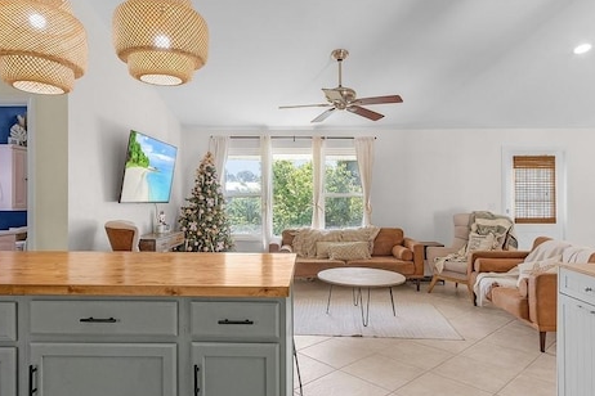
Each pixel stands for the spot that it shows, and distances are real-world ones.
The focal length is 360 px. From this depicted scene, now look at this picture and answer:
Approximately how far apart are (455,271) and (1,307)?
481cm

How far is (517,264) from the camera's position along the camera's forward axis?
4.38m

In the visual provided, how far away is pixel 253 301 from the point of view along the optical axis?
1.35 meters

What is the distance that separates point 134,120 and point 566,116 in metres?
6.38

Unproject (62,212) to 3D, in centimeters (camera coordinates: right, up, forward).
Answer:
(-205, -13, 305)

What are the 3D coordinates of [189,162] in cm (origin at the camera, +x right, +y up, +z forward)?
(-191, 62, 627)

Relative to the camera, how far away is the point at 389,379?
2.57 meters

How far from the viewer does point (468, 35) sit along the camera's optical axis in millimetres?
3886

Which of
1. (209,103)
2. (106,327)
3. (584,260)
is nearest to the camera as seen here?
(106,327)

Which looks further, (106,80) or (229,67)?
(229,67)

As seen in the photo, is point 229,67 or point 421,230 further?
point 421,230

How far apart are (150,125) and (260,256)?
11.4 ft

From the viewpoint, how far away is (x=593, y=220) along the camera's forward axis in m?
6.17

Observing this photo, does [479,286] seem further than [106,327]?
Yes

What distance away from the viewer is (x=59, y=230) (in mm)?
3043

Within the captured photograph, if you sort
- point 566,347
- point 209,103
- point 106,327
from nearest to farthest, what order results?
1. point 106,327
2. point 566,347
3. point 209,103

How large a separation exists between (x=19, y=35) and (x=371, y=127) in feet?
17.8

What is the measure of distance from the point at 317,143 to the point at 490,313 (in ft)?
11.9

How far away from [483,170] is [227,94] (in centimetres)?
445

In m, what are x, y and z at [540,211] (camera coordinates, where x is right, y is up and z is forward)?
(4.16, -0.24, 6.21)

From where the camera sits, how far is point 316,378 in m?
2.59

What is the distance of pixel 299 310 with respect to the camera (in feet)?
13.7

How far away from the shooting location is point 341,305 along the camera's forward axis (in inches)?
174
